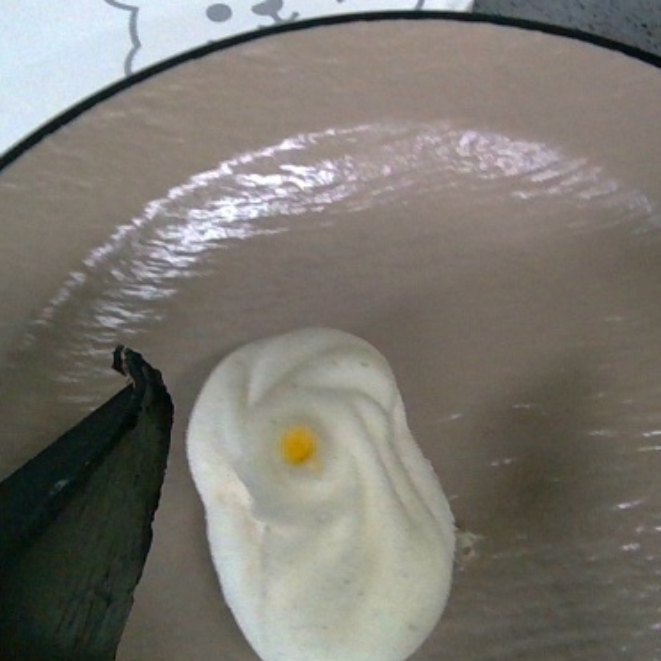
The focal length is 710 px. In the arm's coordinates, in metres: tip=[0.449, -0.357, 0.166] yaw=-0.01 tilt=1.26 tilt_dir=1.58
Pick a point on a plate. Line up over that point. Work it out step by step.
Plate: pixel (578, 242)
Where the gripper would land: (450, 481)
Offset right in the picture ≈ 0.033 m
Offset up in the picture ≈ 0.061 m
Picture right, in the arm's axes = (cos(yaw), sin(yaw)) = (cos(-0.01), sin(-0.01)) = (1.000, -0.010)
Picture up, in the arm's axes = (-sin(yaw), cos(yaw)) = (0.010, 1.000)
Move = offset right × picture right + offset up × picture up = 0.033 × (1.000, -0.010) + 0.061 × (0.010, 1.000) = (0.034, 0.061) m
Target = tip + move = (0.449, -0.357) + (0.034, 0.061) = (0.483, -0.296) m
Distance to move = √(0.034² + 0.061²) = 0.070 m
Already lined up (within 0.02 m)? 0.070 ≥ 0.02, so no
